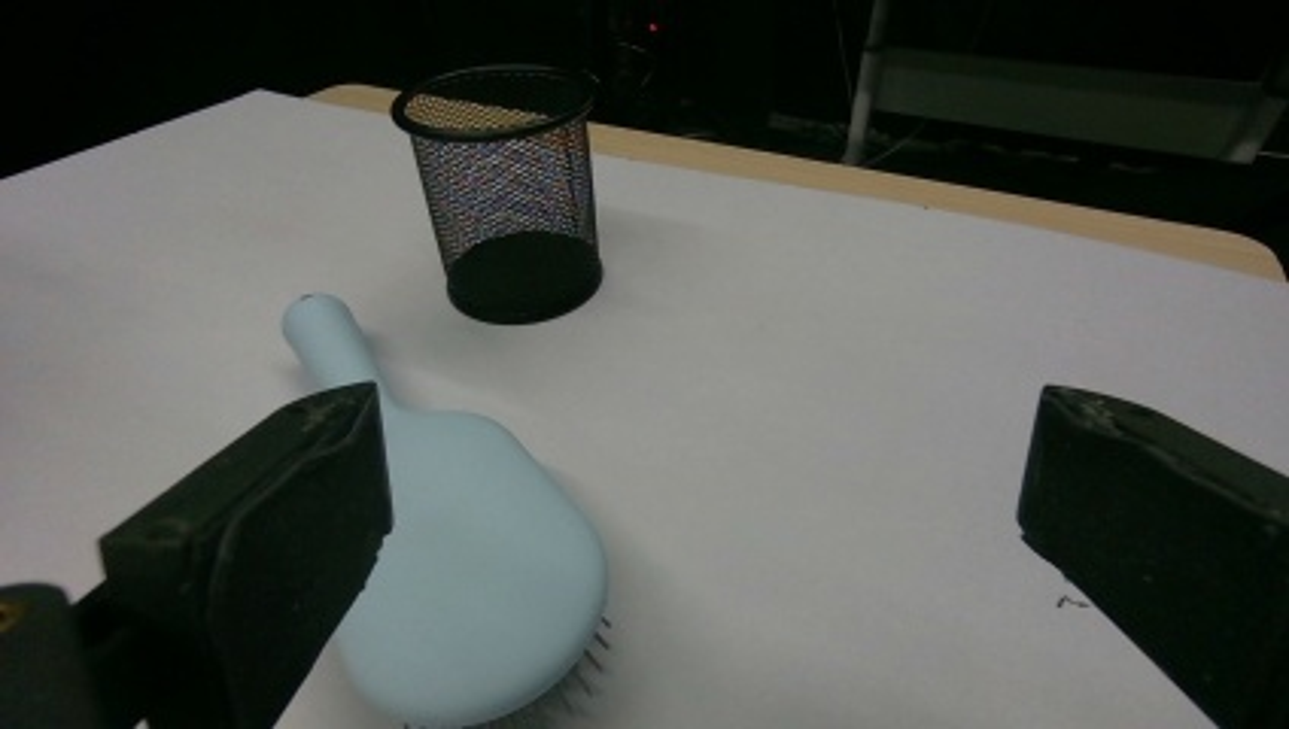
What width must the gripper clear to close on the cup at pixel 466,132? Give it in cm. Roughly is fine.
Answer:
7 cm, roughly.
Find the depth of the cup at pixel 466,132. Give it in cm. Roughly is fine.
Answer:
That's 26 cm.
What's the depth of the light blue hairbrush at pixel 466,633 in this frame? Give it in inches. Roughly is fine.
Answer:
Depth: 7 in.
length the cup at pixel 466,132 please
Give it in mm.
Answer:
Approximately 127 mm.
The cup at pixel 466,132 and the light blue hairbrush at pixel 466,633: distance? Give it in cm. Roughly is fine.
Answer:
Around 19 cm.
